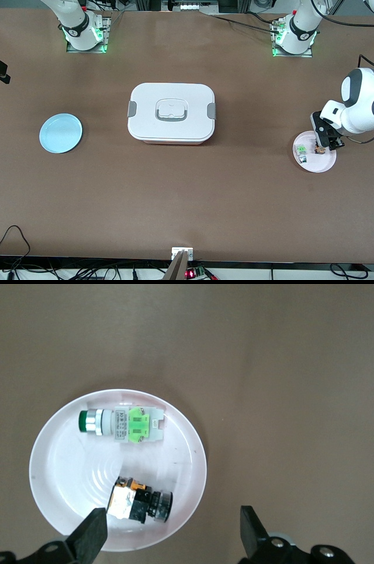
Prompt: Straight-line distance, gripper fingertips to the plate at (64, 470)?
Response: roughly 15.3 centimetres

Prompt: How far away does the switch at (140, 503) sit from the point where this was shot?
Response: Estimated at 24.3 centimetres.

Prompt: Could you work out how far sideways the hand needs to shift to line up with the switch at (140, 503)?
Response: 4.2 centimetres to the left, roughly.

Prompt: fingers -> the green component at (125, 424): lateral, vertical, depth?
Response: Move the gripper 5.2 centimetres to the left, 5.9 centimetres up and 6.3 centimetres forward.

